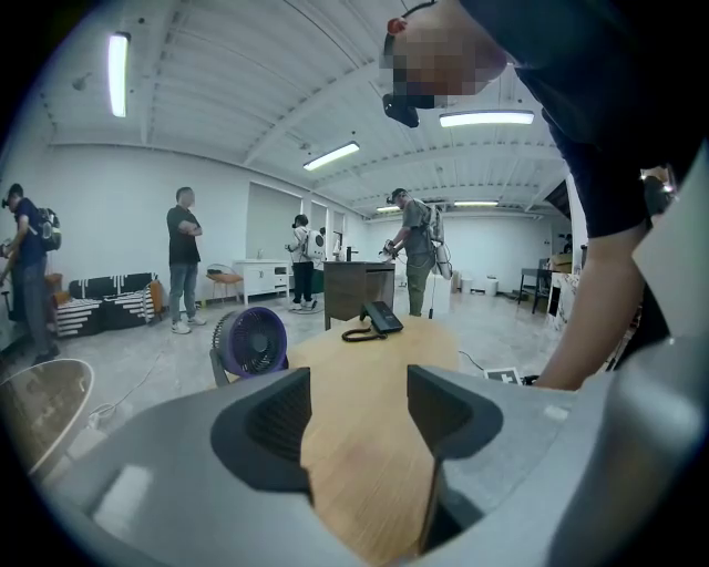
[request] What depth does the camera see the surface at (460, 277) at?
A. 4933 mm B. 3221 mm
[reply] A.
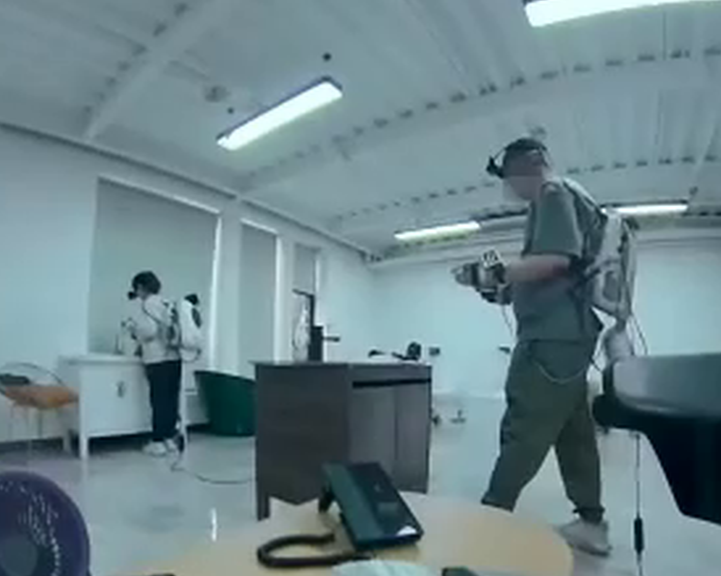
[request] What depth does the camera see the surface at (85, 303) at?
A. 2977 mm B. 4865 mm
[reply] A.
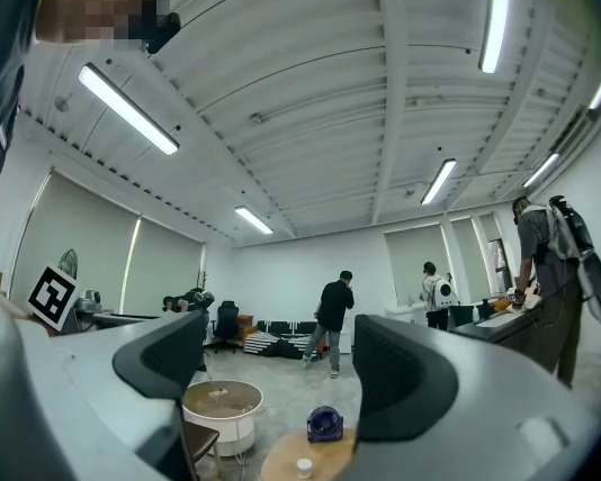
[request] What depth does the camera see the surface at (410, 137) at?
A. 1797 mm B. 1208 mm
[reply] A.
